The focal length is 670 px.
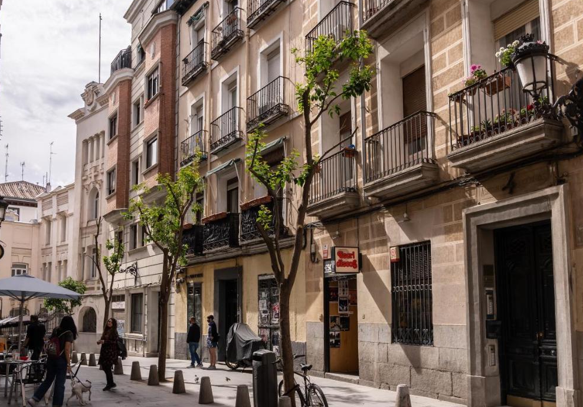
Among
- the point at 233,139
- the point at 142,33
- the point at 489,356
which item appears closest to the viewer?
the point at 489,356

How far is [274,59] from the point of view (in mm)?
20480

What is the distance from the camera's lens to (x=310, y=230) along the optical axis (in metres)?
17.2

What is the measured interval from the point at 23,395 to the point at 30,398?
1.05 m

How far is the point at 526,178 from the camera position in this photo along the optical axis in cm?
1027

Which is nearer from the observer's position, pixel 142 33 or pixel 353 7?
pixel 353 7

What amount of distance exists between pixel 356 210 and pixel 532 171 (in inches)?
211

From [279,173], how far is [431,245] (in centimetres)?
335

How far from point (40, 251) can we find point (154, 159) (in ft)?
89.9

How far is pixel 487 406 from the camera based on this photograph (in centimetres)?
1090

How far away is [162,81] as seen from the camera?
2790cm

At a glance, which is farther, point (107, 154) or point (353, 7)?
point (107, 154)

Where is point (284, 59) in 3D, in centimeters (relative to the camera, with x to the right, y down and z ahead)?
(-20, -416, 1921)

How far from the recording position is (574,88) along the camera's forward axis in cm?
929

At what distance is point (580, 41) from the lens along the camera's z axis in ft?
31.3

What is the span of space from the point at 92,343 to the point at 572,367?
3070 cm

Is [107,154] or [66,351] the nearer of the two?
[66,351]

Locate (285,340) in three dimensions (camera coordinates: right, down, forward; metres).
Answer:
(-0.09, 2.10, 10.31)

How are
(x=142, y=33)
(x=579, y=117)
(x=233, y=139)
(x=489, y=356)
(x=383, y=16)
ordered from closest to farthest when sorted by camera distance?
(x=579, y=117) → (x=489, y=356) → (x=383, y=16) → (x=233, y=139) → (x=142, y=33)

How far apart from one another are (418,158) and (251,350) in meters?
8.10

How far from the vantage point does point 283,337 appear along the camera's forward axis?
10.4 meters

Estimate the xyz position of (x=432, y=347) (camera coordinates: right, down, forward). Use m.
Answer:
(2.57, 2.62, 12.22)

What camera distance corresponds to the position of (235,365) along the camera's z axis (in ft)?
65.1
